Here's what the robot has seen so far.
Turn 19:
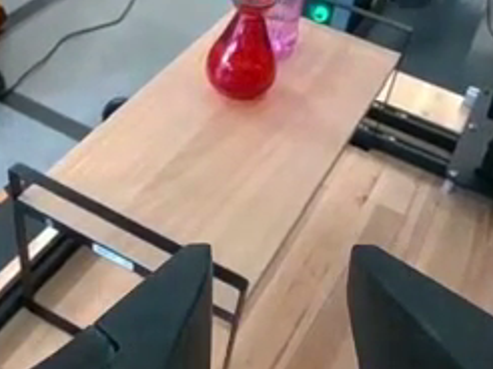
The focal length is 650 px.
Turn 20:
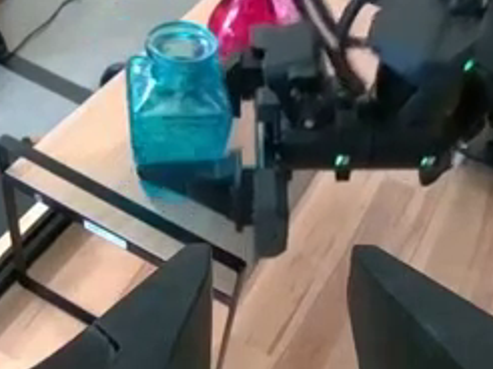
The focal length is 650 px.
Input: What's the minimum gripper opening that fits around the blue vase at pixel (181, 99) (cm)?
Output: 6.5 cm
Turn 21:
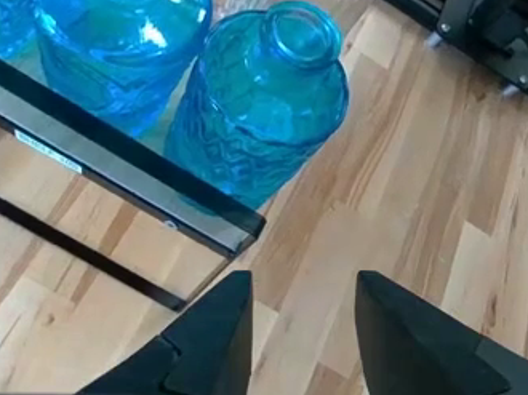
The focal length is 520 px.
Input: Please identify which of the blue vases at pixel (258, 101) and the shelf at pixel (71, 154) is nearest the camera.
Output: the blue vases
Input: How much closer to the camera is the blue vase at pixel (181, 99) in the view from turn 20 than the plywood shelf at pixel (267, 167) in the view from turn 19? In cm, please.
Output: 14.8 cm
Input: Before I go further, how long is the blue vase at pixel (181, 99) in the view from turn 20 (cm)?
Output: 9.4 cm
